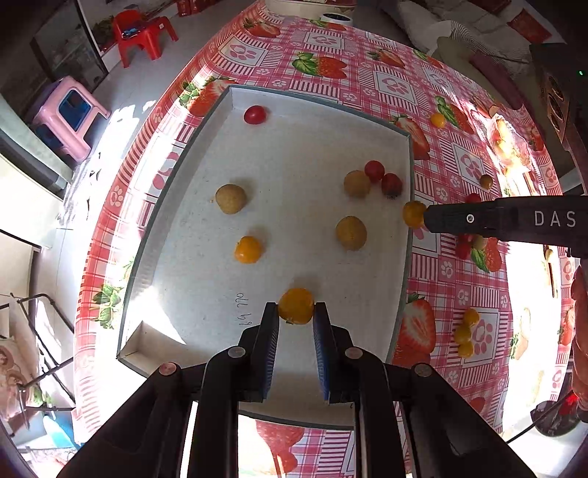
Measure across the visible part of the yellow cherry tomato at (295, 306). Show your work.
Actual size ≈ 2.0 cm
Opposite edges: (294, 324), (297, 287)
Size in the image = √((297 - 294)² + (324 - 287)²) = 37 px
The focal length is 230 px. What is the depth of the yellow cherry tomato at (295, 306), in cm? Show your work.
Distance = focal length · actual size / size in the image = 230 · 2.0 / 37 = 12.4 cm
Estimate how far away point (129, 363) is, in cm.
12.7
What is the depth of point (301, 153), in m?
0.213
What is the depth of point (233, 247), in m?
0.184
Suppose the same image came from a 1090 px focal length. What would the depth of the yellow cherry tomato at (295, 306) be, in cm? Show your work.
Distance = focal length · actual size / size in the image = 1090 · 2.0 / 37 = 58.9 cm
